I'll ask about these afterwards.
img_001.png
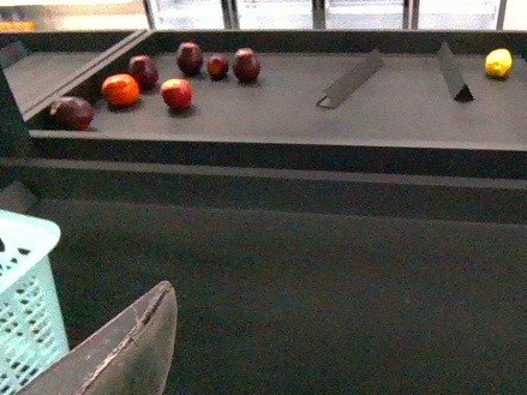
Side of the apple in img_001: left.
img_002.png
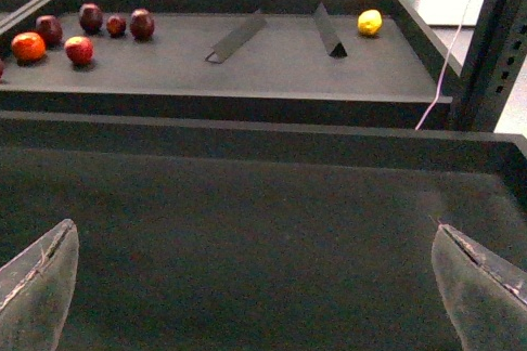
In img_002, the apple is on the left.
